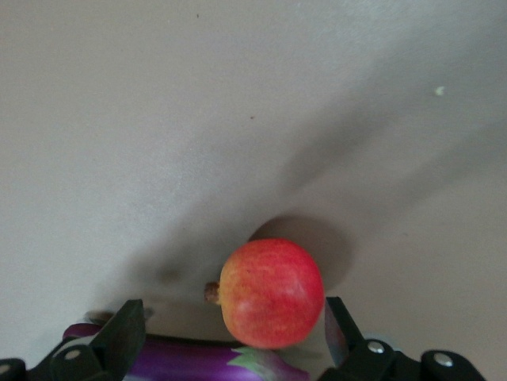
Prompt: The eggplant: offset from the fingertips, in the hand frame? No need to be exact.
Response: 56 millimetres left; 112 millimetres down; 107 millimetres forward

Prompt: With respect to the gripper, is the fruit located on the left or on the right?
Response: Right

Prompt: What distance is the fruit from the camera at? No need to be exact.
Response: 196 millimetres

